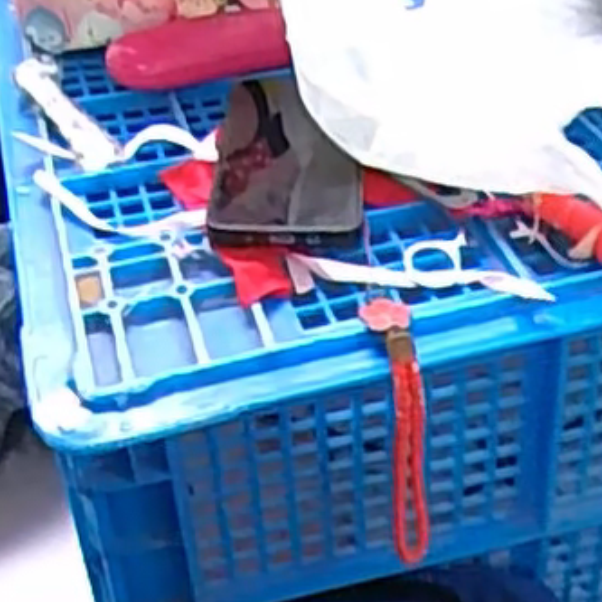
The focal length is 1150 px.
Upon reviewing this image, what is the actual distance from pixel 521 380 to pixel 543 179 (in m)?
0.10

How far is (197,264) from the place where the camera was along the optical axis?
57.4 cm

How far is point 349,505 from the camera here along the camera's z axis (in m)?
0.59

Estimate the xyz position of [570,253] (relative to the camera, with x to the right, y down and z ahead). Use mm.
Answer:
(128, -23, 560)

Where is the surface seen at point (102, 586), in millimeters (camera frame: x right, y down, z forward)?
(-102, 145, 592)

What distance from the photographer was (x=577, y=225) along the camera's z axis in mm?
568

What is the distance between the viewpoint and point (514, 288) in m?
0.56

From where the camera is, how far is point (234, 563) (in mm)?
592

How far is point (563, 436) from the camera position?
1.979 feet

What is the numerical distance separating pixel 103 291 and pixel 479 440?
201 mm

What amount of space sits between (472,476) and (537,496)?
1.73 inches

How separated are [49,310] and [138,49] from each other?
0.682 feet

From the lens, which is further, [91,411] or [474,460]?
[474,460]

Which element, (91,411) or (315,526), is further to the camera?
(315,526)

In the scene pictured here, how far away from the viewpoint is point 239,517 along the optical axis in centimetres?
57.6

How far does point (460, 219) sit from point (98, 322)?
0.19 metres

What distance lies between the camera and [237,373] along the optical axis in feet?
1.71

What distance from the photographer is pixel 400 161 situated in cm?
59.2

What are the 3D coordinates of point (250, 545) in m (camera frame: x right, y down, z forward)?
(-0.026, 0.122, 0.589)

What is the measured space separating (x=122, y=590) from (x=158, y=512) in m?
0.07
